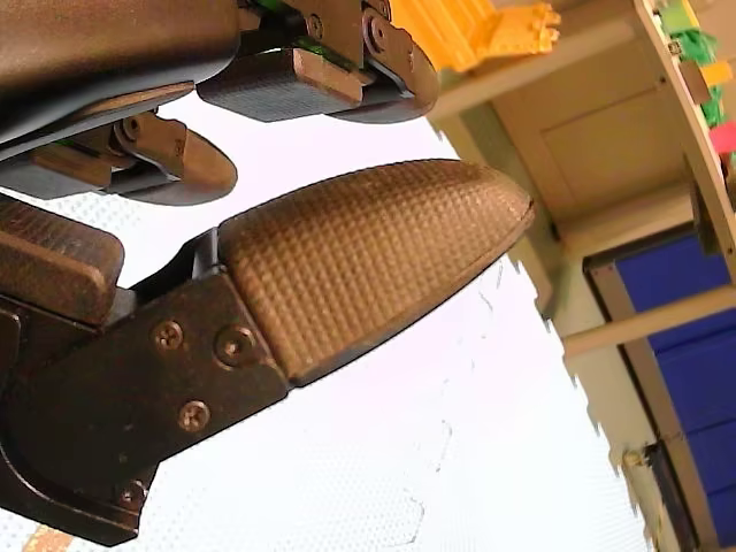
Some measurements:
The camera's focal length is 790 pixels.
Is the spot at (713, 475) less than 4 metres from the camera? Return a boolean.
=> true
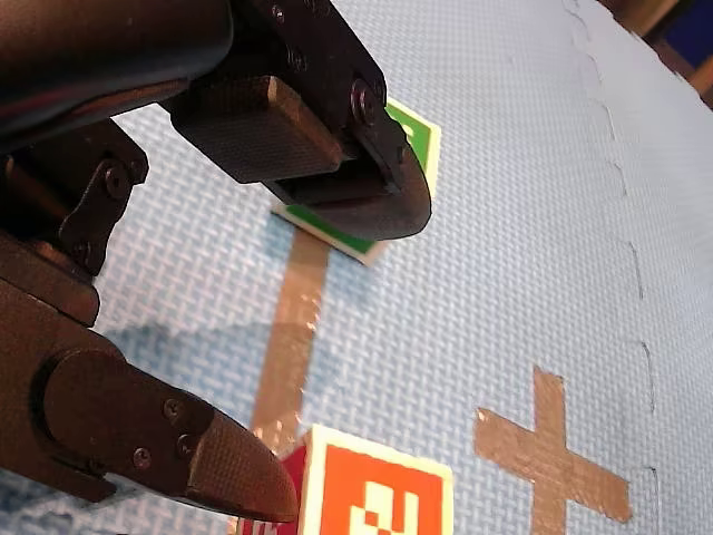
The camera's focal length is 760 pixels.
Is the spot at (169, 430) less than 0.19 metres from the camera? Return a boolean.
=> true
